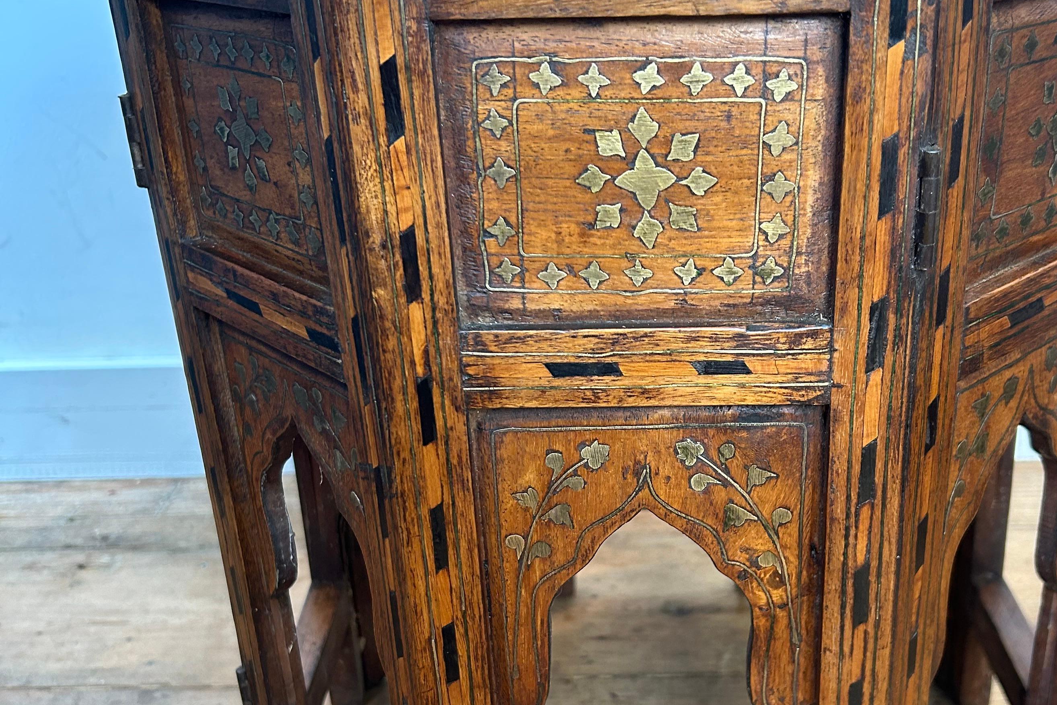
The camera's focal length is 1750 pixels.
Input: distance from camera to the square inlaid panel at pixel (642,167) in centimeters? Format: JSON
Output: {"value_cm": 62.5}
Input: How much distance separates the camera from the brass hinge at pixel (926,207) in centimeters? Format: JSON
Output: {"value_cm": 62.5}
Input: The brass hinge at pixel (926,207) from the square inlaid panel at pixel (642,167), distance in centimeters? Format: JSON
Output: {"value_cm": 10.2}
Input: Can you estimate how far the point at (831,103) is from the point at (347,90) in centimeters? Format: JSON
Output: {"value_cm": 17.0}
Input: is the camera less than 30 centimetres away from the point at (347,90)
Format: JSON
Output: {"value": false}
Input: What is the distance between the point at (597,454) and the point at (416,137), measured point to point in centimeters? Format: JSON
Output: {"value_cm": 14.0}
